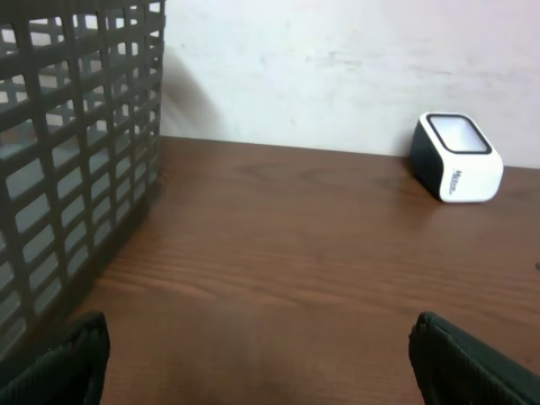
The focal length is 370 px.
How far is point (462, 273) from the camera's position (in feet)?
1.239

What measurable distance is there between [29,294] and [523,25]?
2.169 ft

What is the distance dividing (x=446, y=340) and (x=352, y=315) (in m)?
0.249

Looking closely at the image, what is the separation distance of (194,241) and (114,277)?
8.7 cm

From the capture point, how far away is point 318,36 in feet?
1.751

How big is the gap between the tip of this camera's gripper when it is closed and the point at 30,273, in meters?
0.186

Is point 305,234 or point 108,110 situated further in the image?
point 305,234

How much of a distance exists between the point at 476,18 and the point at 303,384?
53.4 cm

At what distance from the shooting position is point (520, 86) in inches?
22.16

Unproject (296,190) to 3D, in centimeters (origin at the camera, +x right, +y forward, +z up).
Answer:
(3.5, 49.4, 1.6)

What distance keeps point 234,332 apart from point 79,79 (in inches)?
8.41

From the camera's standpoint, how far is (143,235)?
38.1 centimetres

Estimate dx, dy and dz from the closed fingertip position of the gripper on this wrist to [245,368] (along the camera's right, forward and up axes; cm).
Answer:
(-1.3, 16.9, -8.7)

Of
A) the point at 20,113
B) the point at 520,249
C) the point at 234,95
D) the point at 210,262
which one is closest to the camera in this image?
the point at 20,113

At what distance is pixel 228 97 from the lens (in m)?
0.586

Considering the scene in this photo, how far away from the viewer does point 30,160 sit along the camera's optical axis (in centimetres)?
19.5

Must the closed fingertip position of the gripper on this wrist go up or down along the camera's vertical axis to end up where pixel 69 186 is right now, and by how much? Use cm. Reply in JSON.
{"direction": "up", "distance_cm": 4.5}

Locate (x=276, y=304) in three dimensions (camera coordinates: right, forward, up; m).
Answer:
(0.005, 0.320, -0.089)

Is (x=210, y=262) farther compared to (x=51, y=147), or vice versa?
(x=210, y=262)

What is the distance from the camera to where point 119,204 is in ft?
1.076

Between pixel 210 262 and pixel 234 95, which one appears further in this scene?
pixel 234 95

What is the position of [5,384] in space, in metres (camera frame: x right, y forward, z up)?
(-0.044, 0.059, -0.030)

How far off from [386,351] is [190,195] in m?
0.286

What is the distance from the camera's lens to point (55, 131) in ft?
0.702

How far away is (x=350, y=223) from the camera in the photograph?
1.437 ft

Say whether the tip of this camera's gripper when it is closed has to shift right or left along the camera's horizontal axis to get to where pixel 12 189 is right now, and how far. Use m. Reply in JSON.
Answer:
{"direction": "left", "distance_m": 0.133}

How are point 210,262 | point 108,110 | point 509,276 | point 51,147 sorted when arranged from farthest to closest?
point 509,276, point 210,262, point 108,110, point 51,147
